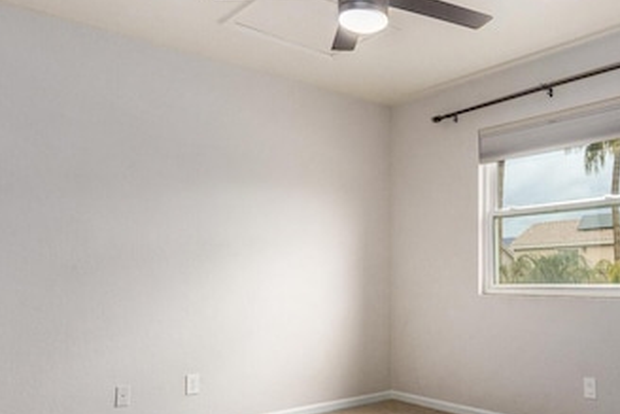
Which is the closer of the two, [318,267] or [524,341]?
[524,341]

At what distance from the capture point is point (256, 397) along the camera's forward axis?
3895 millimetres

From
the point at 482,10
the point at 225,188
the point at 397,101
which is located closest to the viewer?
the point at 482,10

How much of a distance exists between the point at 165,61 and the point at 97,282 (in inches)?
55.6

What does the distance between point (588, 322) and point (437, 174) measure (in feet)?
5.40

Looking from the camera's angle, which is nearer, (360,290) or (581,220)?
(581,220)

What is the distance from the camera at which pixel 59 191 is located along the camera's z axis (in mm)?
3376

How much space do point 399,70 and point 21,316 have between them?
2.75 metres

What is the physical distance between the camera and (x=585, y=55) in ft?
11.2

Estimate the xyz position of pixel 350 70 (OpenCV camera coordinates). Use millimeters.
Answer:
(306, -930, 4106)

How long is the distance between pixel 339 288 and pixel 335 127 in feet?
4.08

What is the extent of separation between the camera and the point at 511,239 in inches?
154

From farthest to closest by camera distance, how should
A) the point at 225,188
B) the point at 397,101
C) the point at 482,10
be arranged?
the point at 397,101 → the point at 225,188 → the point at 482,10

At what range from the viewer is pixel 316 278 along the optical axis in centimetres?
430

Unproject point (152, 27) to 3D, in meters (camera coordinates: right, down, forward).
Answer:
(-0.87, -1.00, 3.56)

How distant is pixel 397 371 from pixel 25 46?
3.32 meters

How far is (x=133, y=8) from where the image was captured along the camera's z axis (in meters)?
3.33

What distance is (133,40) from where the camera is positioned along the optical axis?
3.72 metres

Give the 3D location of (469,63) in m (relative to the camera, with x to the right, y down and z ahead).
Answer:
(1.09, -0.96, 3.88)

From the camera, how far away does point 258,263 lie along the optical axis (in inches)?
159

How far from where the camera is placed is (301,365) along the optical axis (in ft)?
13.6

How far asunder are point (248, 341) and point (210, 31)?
1952mm
